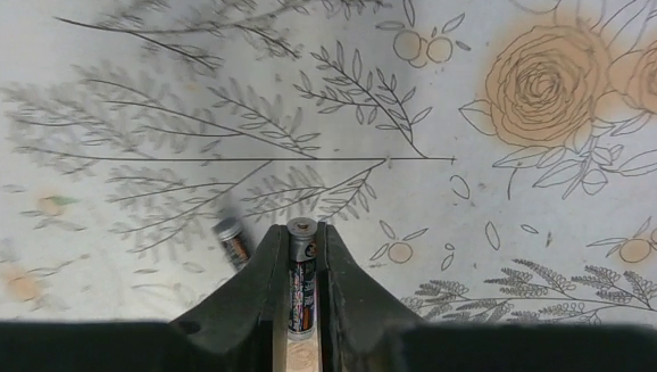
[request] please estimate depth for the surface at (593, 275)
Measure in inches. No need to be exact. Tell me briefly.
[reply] 8 inches.
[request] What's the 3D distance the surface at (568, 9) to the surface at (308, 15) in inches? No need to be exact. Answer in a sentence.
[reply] It comes to 3 inches.
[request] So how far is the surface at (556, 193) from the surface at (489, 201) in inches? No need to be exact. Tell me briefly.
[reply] 1 inch or so.
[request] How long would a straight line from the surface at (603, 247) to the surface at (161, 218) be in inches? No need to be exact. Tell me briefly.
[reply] Around 7 inches, point to point.
